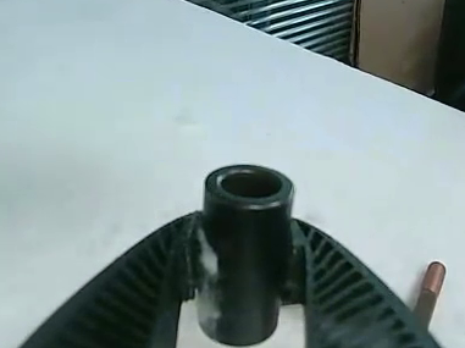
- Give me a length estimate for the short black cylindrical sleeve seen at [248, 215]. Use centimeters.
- roughly 4.3 cm
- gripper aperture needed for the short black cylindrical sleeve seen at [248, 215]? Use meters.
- roughly 0.021 m
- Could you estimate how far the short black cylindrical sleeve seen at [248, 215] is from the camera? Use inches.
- roughly 4.7 in
